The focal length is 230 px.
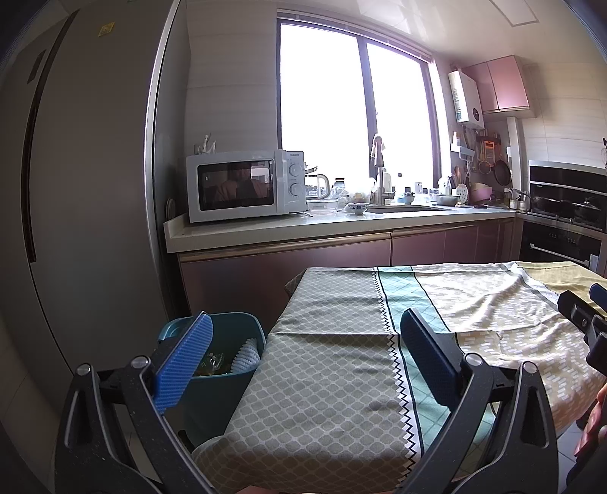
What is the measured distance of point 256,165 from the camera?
2.635ft

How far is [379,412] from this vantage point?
17.0 cm

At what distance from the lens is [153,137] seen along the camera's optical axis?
1.611ft

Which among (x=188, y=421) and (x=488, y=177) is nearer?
(x=188, y=421)

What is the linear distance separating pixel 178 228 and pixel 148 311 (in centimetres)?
29.4

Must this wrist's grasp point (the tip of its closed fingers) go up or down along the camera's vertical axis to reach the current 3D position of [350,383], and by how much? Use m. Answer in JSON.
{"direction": "down", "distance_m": 0.110}

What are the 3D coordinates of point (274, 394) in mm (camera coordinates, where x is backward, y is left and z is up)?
(-199, 32, -149)

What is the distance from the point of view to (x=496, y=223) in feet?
3.803

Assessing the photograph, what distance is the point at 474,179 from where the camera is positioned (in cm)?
170.9

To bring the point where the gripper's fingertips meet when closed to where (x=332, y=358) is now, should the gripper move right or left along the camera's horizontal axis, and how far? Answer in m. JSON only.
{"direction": "right", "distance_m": 0.031}

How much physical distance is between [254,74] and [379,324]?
53.18 inches

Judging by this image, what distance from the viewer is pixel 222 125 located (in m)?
1.043

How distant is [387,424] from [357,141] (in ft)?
5.186

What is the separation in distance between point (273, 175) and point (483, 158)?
7.038ft

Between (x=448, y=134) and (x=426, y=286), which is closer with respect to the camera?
(x=426, y=286)

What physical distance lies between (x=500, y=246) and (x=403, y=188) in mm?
855

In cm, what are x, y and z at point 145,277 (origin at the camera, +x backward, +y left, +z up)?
(-48.9, 40.7, -8.1)

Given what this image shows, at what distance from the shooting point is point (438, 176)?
69.66 inches

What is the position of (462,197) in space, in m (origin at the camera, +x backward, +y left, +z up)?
(-1.590, -1.286, 0.401)

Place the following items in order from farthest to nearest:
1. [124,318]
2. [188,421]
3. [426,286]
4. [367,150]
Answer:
[367,150], [124,318], [426,286], [188,421]

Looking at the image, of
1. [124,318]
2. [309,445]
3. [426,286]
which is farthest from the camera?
[124,318]

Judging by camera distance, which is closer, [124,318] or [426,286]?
[426,286]

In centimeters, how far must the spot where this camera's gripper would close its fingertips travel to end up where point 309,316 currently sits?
23.3

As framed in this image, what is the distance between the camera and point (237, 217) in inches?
32.41

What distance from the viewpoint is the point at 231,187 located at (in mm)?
803

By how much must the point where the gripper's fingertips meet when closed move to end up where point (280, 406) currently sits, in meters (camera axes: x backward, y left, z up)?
(-0.053, 0.024, -0.118)

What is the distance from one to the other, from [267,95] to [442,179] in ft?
5.006
